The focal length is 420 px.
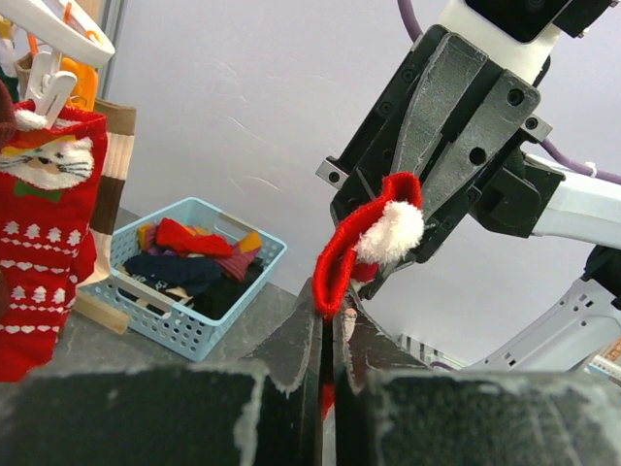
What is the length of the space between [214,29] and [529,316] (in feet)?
2.52

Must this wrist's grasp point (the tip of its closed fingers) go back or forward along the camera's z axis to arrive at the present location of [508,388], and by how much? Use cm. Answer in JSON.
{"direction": "back", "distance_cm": 11.7}

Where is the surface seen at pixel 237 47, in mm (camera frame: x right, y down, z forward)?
(-125, -321, 731)

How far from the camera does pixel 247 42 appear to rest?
2.373 ft

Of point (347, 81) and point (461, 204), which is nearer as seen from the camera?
point (461, 204)

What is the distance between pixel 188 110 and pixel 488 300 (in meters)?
0.66

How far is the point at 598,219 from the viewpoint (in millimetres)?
347

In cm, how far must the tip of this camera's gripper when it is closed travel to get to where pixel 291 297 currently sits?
66.4

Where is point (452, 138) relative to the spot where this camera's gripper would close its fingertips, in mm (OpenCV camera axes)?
(58, -62, 38)

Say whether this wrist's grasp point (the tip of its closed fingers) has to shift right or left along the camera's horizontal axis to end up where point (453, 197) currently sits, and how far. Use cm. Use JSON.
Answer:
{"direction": "right", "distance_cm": 6.2}

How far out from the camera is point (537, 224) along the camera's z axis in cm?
33.2

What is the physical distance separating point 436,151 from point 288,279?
66.5 centimetres

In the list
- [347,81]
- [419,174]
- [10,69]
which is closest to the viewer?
[419,174]

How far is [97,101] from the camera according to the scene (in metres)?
0.42

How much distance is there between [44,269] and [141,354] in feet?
0.74

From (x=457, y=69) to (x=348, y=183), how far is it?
7.3 cm

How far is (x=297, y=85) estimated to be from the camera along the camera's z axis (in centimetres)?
72.7

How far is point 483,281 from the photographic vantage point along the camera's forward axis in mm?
760

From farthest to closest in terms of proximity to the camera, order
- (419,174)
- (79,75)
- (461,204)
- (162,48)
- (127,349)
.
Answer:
1. (162,48)
2. (127,349)
3. (79,75)
4. (461,204)
5. (419,174)

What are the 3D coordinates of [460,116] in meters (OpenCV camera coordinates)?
(0.069, -0.053, 0.188)

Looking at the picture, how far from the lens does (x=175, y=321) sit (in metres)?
0.57

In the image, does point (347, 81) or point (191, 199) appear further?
point (191, 199)

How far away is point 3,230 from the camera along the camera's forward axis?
331 millimetres

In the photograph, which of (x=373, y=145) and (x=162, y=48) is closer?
(x=373, y=145)

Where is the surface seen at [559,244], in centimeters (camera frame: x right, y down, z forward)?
(43.6, 1.9, 70.7)

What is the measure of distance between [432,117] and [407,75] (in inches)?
1.23

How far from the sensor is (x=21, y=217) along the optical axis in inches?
12.99
